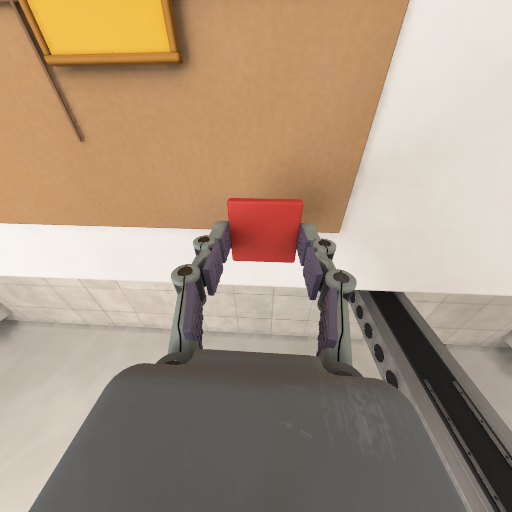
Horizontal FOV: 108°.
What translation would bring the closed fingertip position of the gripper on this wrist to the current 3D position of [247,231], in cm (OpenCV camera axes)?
(-1.2, -1.1, 0.4)

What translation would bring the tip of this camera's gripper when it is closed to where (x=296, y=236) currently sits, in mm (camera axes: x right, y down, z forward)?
(26, -7, 4)

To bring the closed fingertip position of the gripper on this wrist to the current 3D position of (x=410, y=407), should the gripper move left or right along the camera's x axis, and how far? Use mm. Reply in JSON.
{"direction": "right", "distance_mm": 29}

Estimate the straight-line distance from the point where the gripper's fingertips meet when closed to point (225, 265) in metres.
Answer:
0.126

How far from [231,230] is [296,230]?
5.0 cm

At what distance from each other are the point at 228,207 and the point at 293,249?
62 millimetres

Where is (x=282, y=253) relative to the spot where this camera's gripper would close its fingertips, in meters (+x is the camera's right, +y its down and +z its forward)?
(0.017, 0.006, 0.015)

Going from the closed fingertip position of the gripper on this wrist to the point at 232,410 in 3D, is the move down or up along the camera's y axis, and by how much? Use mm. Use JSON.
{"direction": "down", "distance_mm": 42}

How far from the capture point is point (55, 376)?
1.435 meters

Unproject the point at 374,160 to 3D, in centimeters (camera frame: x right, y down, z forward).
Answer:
(10.8, -8.7, 16.7)

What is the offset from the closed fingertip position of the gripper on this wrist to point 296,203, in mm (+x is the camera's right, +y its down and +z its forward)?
(23, -28, -11)

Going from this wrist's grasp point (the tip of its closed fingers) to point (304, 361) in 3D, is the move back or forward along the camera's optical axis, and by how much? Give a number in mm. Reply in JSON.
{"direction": "back", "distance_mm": 87}

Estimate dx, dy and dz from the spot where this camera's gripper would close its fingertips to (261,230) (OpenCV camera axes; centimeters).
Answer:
(-0.1, -1.1, 0.3)

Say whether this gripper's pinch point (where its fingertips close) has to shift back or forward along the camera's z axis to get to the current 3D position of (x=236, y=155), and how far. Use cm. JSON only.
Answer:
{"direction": "forward", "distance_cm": 2.9}

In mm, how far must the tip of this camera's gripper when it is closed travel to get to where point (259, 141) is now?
95

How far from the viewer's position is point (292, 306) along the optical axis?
4.735 feet

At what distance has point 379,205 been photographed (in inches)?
7.53

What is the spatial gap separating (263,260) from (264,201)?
5.2cm

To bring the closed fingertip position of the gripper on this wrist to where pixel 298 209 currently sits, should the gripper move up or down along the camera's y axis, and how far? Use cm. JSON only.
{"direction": "up", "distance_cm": 2.5}

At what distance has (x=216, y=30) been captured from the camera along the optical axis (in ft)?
0.409
